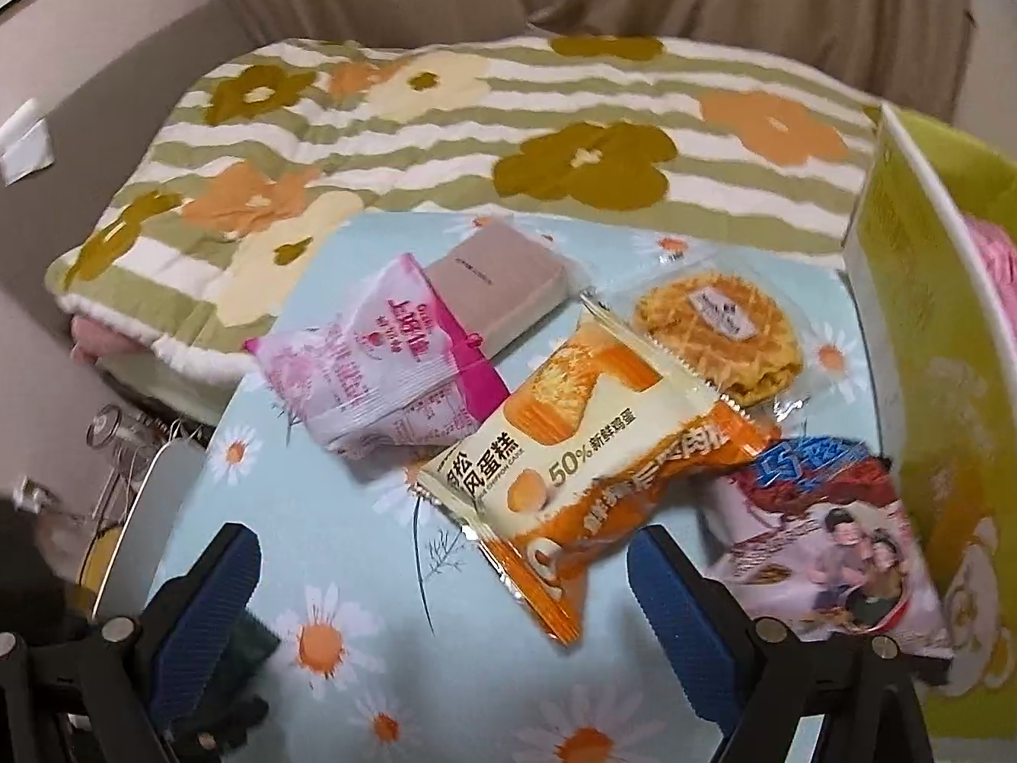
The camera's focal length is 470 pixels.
**Question:** Say the depth of the pink-and-white packet at (394, 371). Roughly is fine.
**Answer:** 8 inches.

**Question:** How wide is the pink-and-white packet at (394, 371) from the gripper's point of view? Roughly is fine.
**Answer:** 3 inches.

